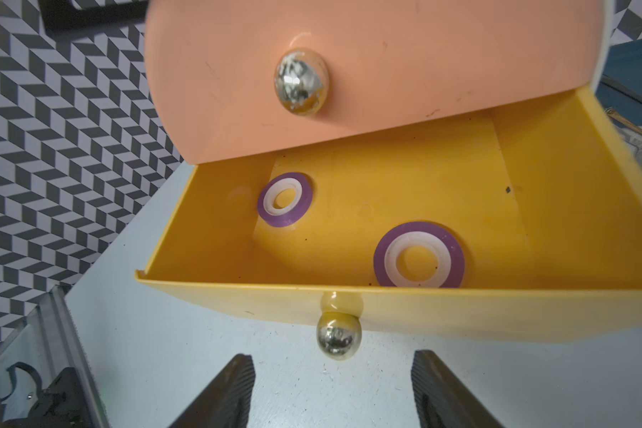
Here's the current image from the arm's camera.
- closer to gripper tips (the yellow drawer @ column 524, row 174, the drawer knob @ column 300, row 77): drawer knob
